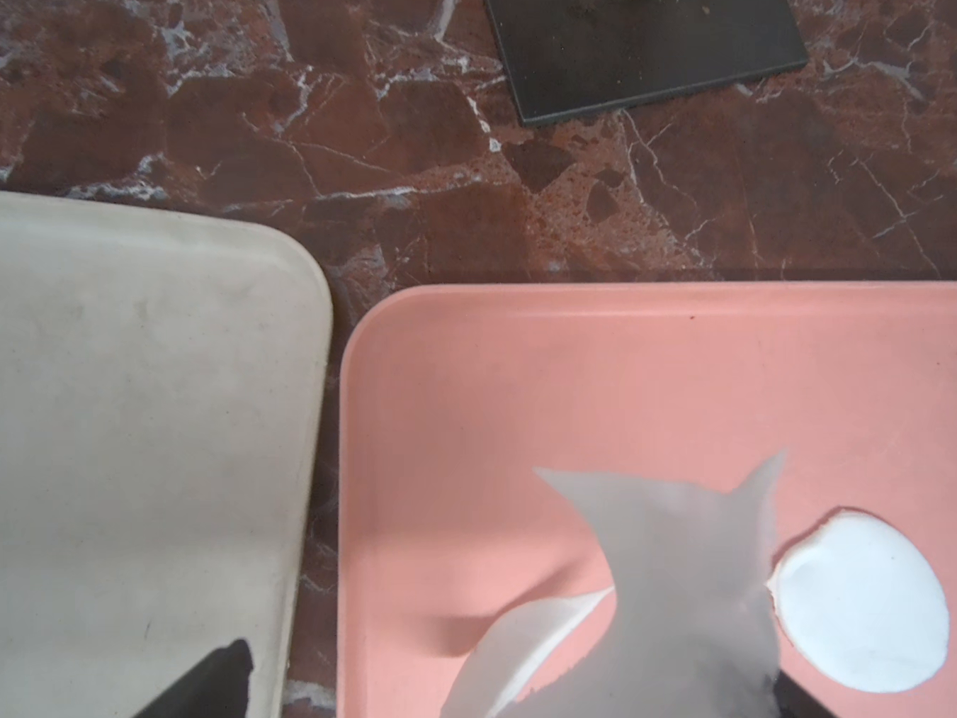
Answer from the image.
- As the camera sees it, how much left or right, up or down, and forward or back does the round white dumpling wrapper located at <863, 614> need to travel to get to the pink tray located at <915, 390>? Use cm.
- right: 4 cm; up: 8 cm; forward: 2 cm
- At a 3 cm opening, is the round white dumpling wrapper too wide for the gripper fingers? (yes/no)
- yes
